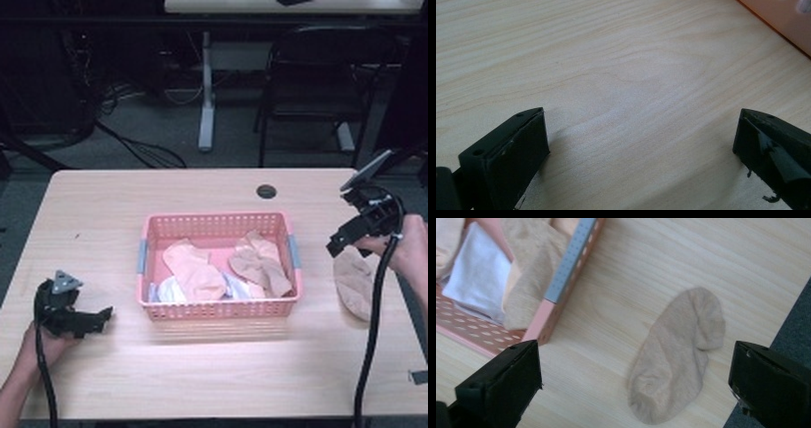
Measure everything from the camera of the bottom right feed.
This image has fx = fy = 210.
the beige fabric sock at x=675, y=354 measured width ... 0.080 m
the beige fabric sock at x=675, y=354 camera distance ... 0.255 m
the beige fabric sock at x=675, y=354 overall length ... 0.177 m
